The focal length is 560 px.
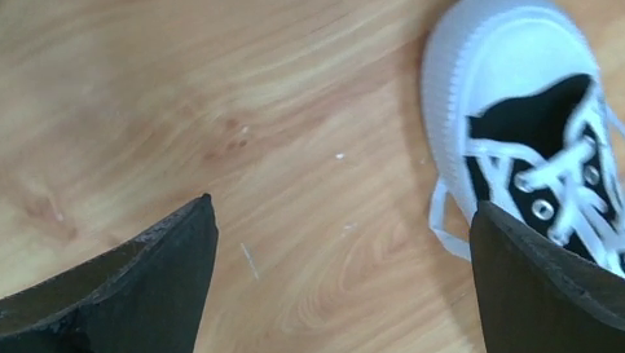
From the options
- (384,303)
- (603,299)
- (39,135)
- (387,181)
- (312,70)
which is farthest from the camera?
(384,303)

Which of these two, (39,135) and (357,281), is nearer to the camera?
(39,135)

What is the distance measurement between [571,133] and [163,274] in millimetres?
225

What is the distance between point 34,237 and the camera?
261 millimetres

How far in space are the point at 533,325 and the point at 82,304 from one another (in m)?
0.07

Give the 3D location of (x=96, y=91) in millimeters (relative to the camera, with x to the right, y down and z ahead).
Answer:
(-94, -38, 249)

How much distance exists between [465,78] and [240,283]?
6.04 inches

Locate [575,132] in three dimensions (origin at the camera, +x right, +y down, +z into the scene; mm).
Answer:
(129, -22, 266)

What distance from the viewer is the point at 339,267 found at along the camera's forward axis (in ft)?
1.01

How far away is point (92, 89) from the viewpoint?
24.9 centimetres

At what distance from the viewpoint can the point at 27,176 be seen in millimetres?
253

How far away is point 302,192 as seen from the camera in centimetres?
28.9

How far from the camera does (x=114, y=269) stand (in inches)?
3.84

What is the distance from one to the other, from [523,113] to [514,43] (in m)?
0.03

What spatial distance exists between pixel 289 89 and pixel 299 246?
0.273 ft

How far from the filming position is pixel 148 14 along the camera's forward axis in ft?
0.81

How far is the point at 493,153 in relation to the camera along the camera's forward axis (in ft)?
0.84

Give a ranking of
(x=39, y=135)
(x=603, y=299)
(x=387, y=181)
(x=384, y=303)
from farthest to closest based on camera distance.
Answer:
(x=384, y=303) > (x=387, y=181) > (x=39, y=135) > (x=603, y=299)

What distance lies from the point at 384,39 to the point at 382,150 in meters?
0.06

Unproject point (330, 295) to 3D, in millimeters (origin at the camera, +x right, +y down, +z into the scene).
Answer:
(11, 65, 312)

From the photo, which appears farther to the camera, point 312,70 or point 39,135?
point 312,70

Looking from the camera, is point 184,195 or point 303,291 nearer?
point 184,195

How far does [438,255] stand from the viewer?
12.75 inches
